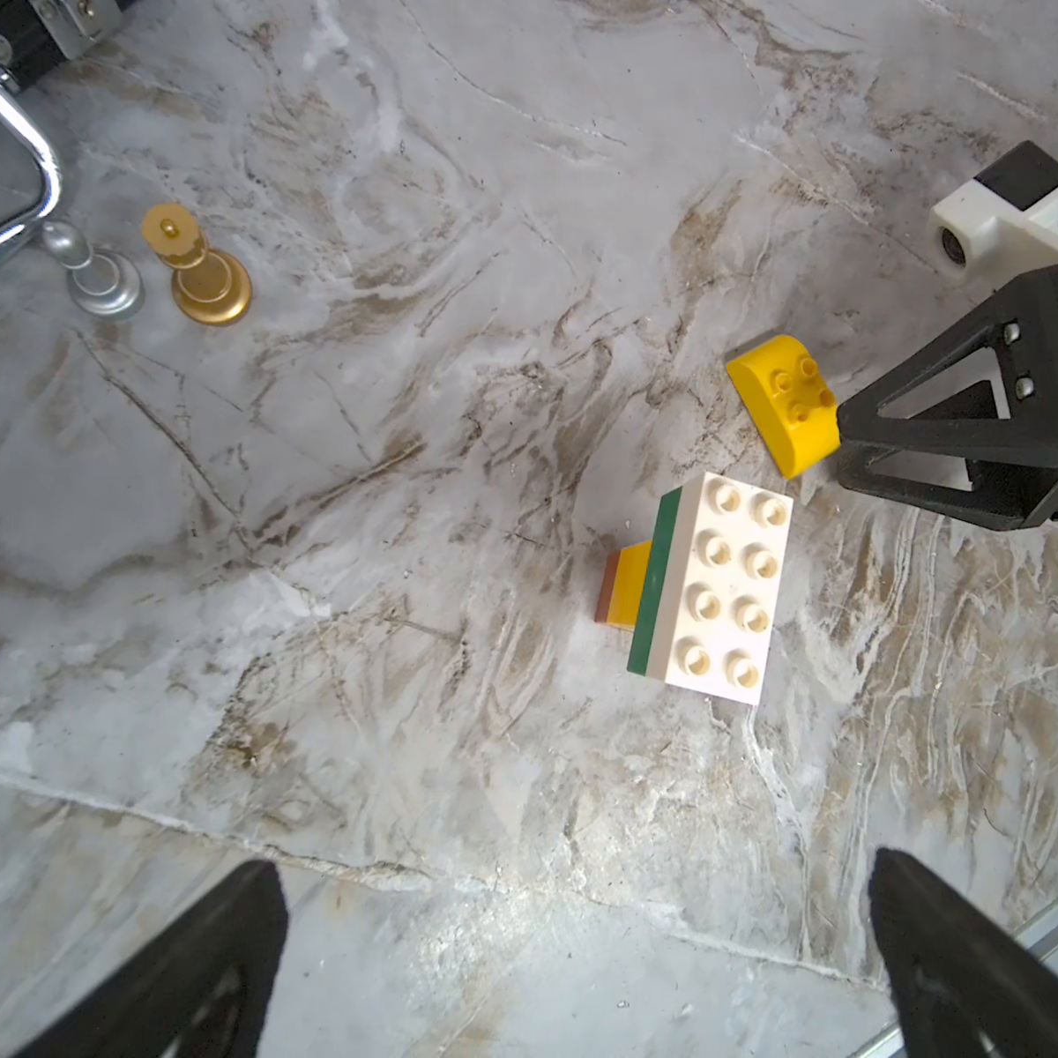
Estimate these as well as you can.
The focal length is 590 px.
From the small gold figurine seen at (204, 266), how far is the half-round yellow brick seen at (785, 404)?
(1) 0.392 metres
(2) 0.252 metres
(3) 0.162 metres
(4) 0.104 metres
2
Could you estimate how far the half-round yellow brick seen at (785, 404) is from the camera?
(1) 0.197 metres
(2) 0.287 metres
2
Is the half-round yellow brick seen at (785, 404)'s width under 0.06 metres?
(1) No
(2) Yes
2
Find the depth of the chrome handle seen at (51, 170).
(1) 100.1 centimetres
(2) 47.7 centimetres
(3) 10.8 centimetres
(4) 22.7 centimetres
4
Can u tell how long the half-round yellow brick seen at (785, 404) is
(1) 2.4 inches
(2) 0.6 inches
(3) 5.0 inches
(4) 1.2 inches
1
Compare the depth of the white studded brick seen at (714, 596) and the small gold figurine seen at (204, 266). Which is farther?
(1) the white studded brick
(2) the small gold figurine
2
